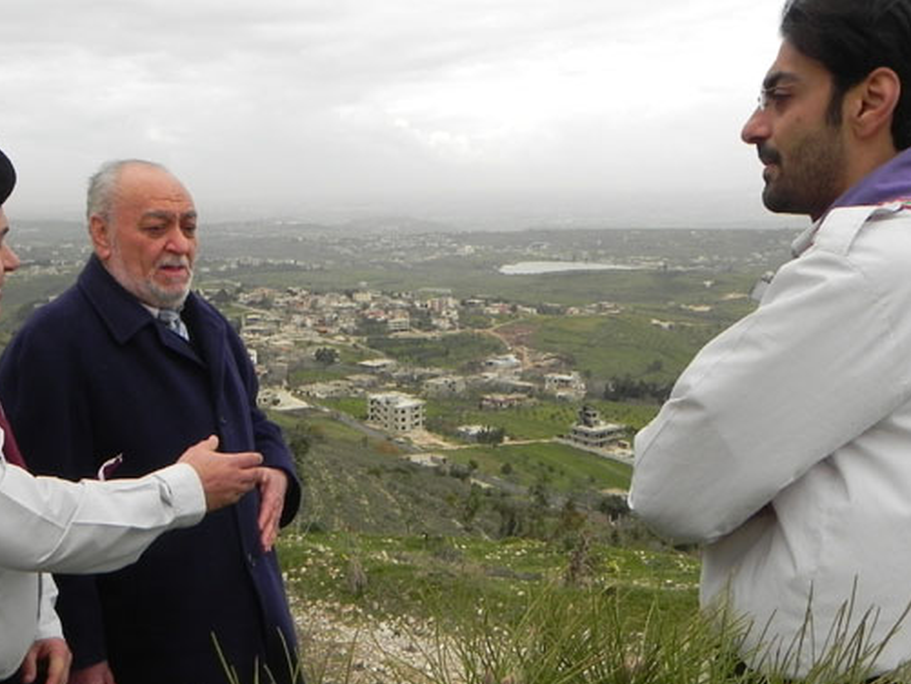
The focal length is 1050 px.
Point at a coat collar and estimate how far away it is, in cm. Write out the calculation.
Pixel: (140, 319)
Edges: (77, 286), (222, 344)
Size in the image = √((222 − 77)² + (344 − 286)²) = 156 px
Real size ≈ 28.7 cm
Depth = focal length × real size / size in the image = 1050 × 28.7 / 156 = 193.2 cm
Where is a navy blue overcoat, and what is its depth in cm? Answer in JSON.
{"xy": [184, 575], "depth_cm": 186.7}
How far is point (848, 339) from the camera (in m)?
1.133
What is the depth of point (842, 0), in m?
1.292
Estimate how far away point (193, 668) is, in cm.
187.9
